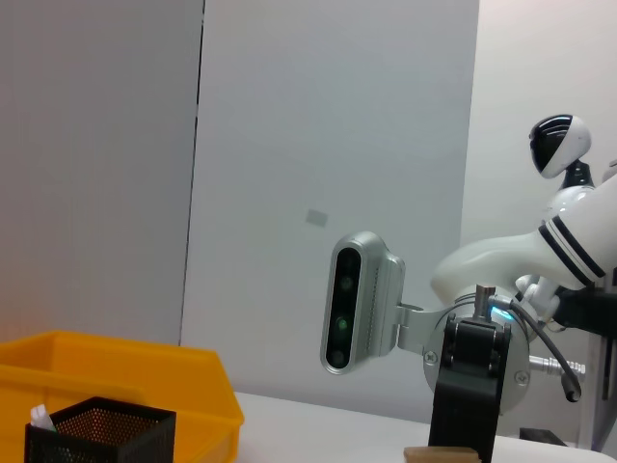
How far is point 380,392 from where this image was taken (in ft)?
2.760

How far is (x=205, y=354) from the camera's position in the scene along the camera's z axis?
572mm

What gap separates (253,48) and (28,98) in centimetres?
39.0

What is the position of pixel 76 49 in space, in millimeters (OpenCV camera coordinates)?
(-236, -193, 621)

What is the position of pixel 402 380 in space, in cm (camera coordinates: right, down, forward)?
(14.2, 20.8, 83.5)

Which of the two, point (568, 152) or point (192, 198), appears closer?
point (192, 198)

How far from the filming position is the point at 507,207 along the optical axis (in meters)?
2.570

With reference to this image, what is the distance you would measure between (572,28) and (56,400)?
8.696ft

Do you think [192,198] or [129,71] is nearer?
[129,71]

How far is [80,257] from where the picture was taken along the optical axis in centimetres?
65.6

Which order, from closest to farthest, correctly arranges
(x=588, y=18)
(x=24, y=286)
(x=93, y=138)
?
(x=24, y=286)
(x=93, y=138)
(x=588, y=18)

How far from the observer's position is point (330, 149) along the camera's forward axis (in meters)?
0.849

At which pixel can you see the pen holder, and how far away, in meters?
[101,434], 0.440 meters

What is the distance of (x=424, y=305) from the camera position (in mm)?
825

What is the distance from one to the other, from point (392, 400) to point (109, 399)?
492 mm

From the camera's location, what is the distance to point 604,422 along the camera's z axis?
1.884m

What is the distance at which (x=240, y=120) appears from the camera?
2.881ft

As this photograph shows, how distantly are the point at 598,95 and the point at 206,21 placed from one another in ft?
7.029
